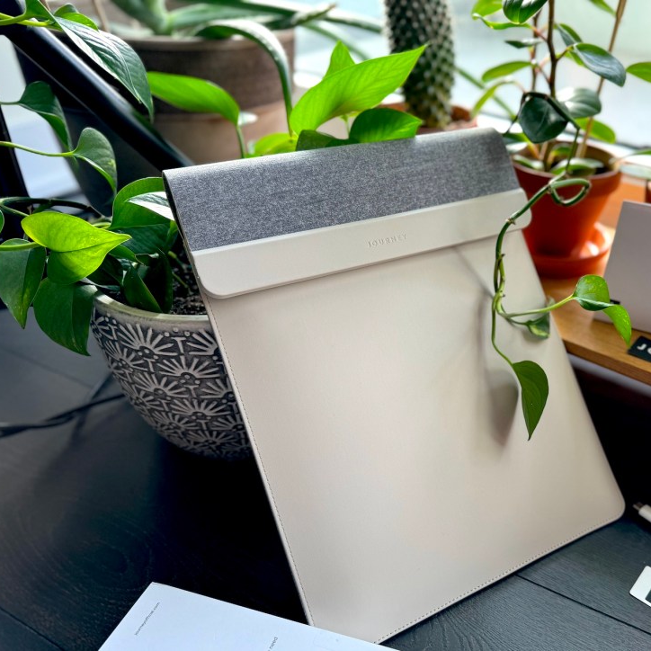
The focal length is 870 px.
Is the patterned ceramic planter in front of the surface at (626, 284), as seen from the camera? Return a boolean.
True
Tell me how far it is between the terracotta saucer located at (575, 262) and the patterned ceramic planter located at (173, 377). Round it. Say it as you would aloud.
Fourteen inches
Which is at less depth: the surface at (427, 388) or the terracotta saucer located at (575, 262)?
The surface at (427, 388)
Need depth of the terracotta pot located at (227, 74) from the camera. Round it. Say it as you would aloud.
Thirty-two inches
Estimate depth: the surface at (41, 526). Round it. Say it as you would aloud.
Twenty-seven inches
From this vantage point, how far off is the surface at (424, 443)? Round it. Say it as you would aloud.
Twenty-four inches
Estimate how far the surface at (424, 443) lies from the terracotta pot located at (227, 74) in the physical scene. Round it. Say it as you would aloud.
Seventeen inches
